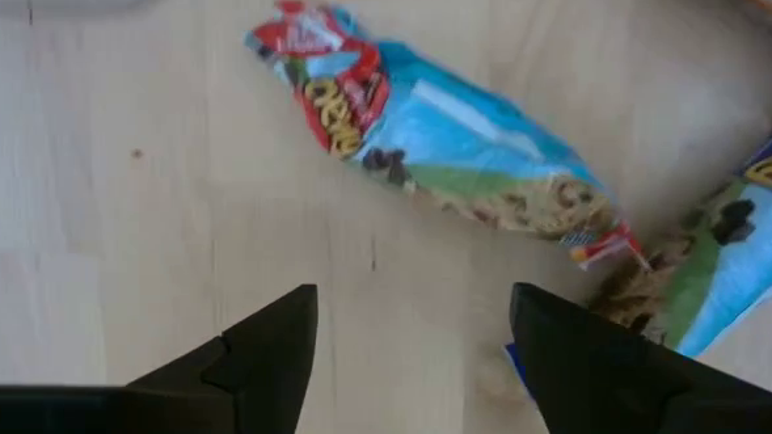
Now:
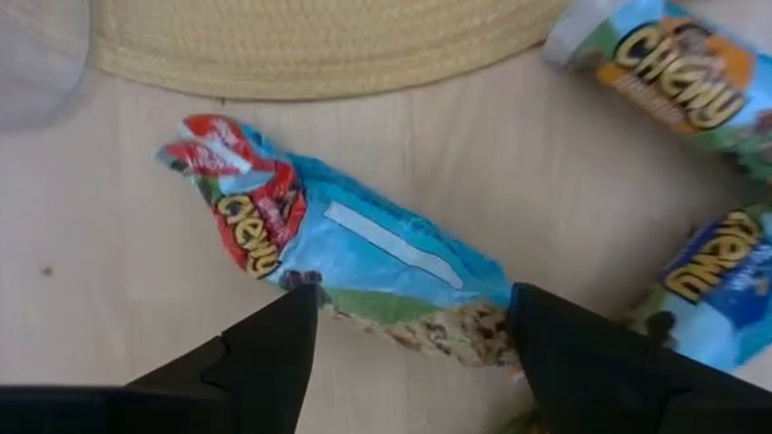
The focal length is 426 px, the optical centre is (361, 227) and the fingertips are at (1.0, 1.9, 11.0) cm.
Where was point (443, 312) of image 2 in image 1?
[525, 183]
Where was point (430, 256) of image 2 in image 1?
[513, 132]
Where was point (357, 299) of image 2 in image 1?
[439, 174]
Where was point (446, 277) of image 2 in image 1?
[528, 151]
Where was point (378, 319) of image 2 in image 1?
[459, 193]
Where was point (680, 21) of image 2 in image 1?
out of view
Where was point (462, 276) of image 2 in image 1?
[543, 151]
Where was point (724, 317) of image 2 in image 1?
out of view
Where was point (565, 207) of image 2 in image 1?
[645, 103]
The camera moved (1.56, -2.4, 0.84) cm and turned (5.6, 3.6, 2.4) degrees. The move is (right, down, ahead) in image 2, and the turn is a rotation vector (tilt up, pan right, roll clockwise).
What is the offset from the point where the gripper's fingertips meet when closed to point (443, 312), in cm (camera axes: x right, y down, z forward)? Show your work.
Same point in image 1: (525, 183)
Lens distortion: small
Corrected for the turn = (525, 183) rotated by (-5.6, -3.6, -2.4) degrees = (493, 219)
Disparity in y = 219 − 312 = -93 px
Pixels from centre = 219 − 227 = -8 px
Depth = (focal length × move down − pixels from centre × move ahead) / disparity = (426 × (-2.4) − (-8) × 0.84) / (-93) = (-1022.4 − (-6.72)) / (-93) = -1015.68 / (-93) = 10.9 cm
Right of the camera = (x − centre x) × depth / focal length = (443 − 361) × 10.9 / 426 = 2.1 cm
Down from the camera = (y − centre y) × depth / focal length = (312 − 227) × 10.9 / 426 = 2.2 cm
Offset = (right, down, depth) − fingertips = (2.1, 2.2, 10.9) − (1.0, 1.9, 11.0) = (1.1, 0.3, -0.1) cm
Between the fingers? yes
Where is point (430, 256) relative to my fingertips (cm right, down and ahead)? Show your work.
Same point in image 1: (513, 132)
Lens distortion: small
Corrected for the turn = (513, 132) rotated by (-5.6, -3.6, -2.4) degrees = (478, 171)
Disparity in y = 171 − 256 = -85 px
Pixels from centre = 171 − 227 = -56 px
Depth = (focal length × move down − pixels from centre × move ahead) / disparity = (426 × (-2.4) − (-56) × 0.84) / (-85) = (-1022.4 − (-47.04)) / (-85) = -975.36 / (-85) = 11.5 cm
Right of the camera = (x − centre x) × depth / focal length = (430 − 361) × 11.5 / 426 = 1.9 cm
Down from the camera = (y − centre y) × depth / focal length = (256 − 227) × 11.5 / 426 = 0.8 cm
Offset = (right, down, depth) − fingertips = (1.9, 0.8, 11.5) − (1.0, 1.9, 11.0) = (0.9, -1.1, 0.5) cm
Between the fingers? maybe
